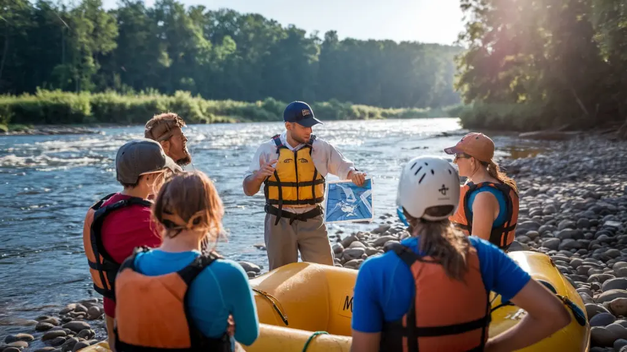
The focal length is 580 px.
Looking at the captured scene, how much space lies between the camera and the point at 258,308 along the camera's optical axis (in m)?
3.20

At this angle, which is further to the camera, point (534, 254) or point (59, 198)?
point (59, 198)

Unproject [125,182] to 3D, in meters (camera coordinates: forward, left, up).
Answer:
(2.52, 0.82, -0.03)

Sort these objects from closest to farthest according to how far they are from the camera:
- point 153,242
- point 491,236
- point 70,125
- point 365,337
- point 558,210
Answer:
point 365,337 < point 153,242 < point 491,236 < point 558,210 < point 70,125

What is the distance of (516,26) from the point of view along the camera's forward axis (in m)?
29.1

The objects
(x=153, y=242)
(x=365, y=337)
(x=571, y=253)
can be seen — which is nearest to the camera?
(x=365, y=337)

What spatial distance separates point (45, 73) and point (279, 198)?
2363 inches

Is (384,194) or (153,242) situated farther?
(384,194)

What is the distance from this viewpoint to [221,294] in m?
1.75

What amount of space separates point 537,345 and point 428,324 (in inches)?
45.4

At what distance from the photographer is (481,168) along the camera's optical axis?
3.27 metres

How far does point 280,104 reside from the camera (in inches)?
2351

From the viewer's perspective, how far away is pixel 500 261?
6.07ft

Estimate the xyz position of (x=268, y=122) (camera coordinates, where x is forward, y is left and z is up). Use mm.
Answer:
(52875, 4134, 4893)

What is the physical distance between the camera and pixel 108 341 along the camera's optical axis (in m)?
2.63

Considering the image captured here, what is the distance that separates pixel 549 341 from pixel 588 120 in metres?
26.1

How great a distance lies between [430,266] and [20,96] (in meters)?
45.7

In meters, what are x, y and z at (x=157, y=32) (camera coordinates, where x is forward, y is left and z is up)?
(72.50, 19.70, 18.12)

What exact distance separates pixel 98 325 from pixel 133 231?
3023 millimetres

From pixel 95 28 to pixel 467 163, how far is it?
61642 millimetres

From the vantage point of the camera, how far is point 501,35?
103 ft

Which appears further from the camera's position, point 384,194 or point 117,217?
point 384,194

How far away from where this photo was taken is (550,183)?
11.5m
